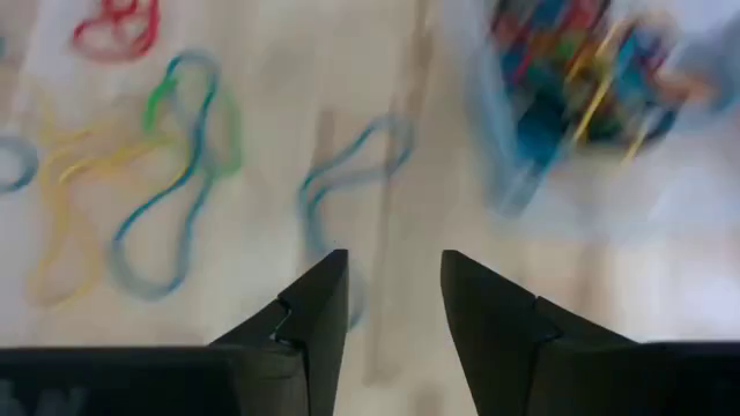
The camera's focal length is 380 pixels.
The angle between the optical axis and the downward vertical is 11°.
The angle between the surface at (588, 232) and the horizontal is 0°.
